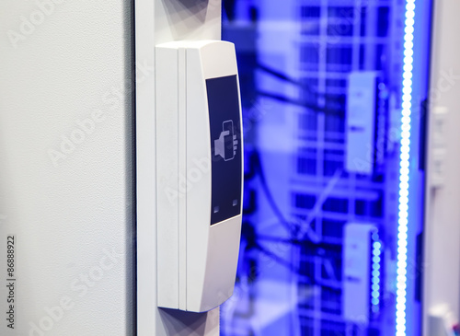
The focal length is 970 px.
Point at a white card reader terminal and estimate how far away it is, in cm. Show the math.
Position in the image: (198, 173)
Edges: (196, 311), (200, 40)
Apparent size = sqrt((200 - 196)**2 + (311 - 40)**2) = 271 px
True size ~ 14.6 cm
Distance from the camera = focal length * true size / apparent size = 970 * 14.6 / 271 = 52.3 cm
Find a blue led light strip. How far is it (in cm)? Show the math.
Position in the image: (375, 274)
Edges: (375, 312), (376, 234)
Apparent size = sqrt((376 - 375)**2 + (312 - 234)**2) = 78 px
True size ~ 8.2 cm
Distance from the camera = focal length * true size / apparent size = 970 * 8.2 / 78 = 102.0 cm
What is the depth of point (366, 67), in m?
1.026
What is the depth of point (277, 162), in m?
1.134
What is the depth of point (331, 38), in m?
1.054
